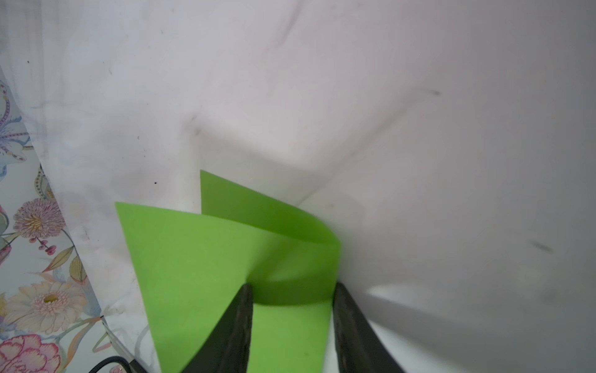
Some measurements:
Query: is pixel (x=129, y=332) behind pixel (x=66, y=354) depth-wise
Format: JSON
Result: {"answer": false}
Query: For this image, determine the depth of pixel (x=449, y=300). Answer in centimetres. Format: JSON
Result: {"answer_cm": 7.1}
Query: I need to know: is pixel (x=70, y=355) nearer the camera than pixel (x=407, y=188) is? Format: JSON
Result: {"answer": false}
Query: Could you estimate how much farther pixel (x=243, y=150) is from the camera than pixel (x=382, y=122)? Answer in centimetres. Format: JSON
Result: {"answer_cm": 3.5}
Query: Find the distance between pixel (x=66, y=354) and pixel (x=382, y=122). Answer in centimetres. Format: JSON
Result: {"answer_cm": 85.3}
